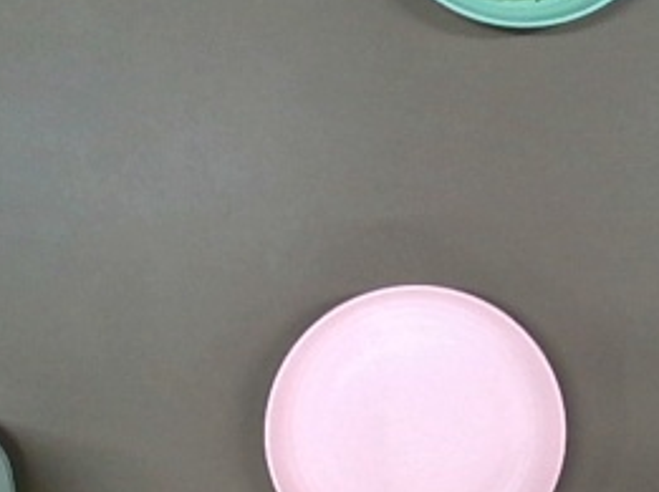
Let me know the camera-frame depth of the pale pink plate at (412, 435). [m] 0.652 m.
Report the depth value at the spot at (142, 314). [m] 0.673 m.
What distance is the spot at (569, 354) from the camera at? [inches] 25.5 in.
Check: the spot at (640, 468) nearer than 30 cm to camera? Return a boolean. False
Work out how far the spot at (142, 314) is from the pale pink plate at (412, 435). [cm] 19.9 cm.
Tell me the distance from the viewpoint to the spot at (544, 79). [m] 0.645 m.
